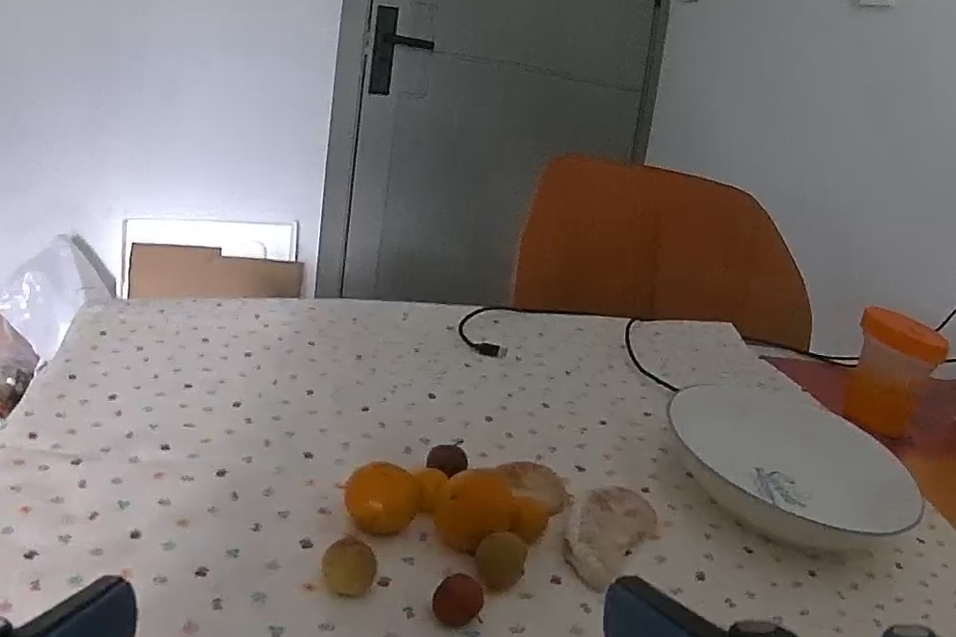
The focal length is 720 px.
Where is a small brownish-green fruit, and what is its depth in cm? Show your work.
Pixel: (346, 561)
Opposite edges: (349, 535), (349, 597)
Size in pixels = 597 - 535 = 62 px
True size ~ 2.9 cm
Distance from the camera = focal length * true size / size in pixels = 720 * 2.9 / 62 = 33.7 cm
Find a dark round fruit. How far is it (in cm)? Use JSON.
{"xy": [458, 596], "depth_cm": 31.8}
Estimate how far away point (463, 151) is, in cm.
180.2
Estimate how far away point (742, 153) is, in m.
1.425
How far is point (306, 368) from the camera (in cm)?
55.6
